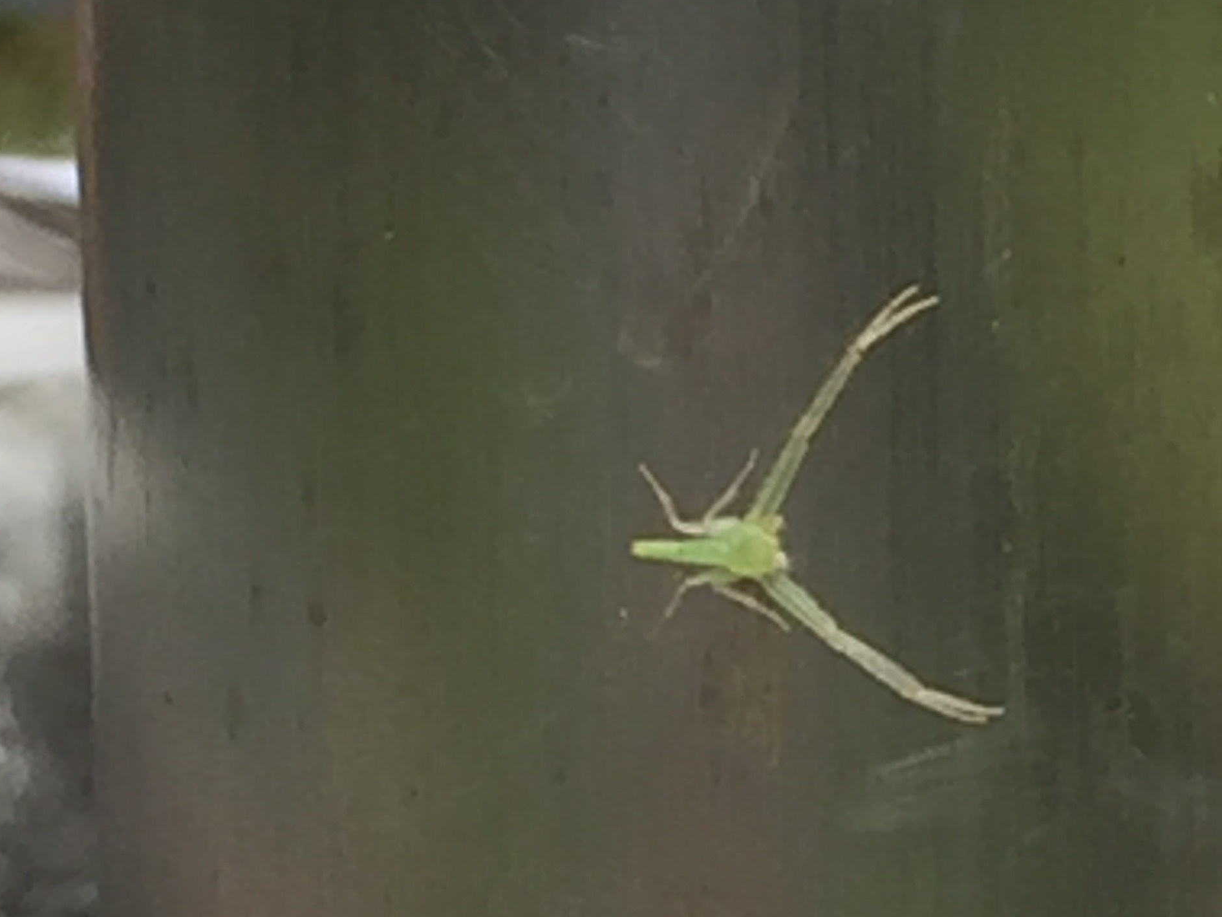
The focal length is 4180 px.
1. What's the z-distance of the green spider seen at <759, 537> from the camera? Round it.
19 centimetres
